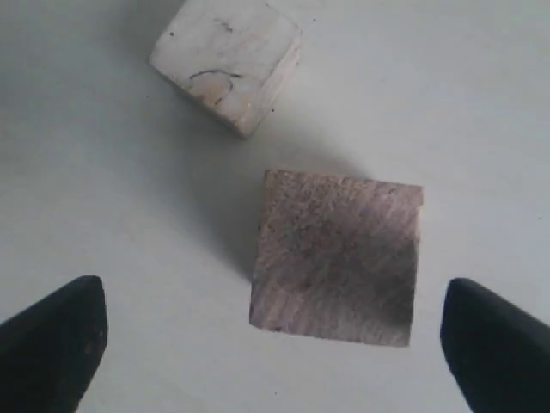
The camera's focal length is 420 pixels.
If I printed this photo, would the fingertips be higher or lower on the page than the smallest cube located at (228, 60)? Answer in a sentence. The fingertips are lower in the photo.
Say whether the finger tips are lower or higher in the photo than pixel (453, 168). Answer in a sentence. The finger tips are lower in the photo.
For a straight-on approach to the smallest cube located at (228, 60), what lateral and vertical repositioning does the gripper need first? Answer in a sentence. Before approaching the smallest cube located at (228, 60), the arm must first move 2 centimeters to the left and 6 centimeters up.
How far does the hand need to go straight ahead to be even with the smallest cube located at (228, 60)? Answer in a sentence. The along-axis distance from the fingertips to the smallest cube located at (228, 60) works out to 5 centimeters.
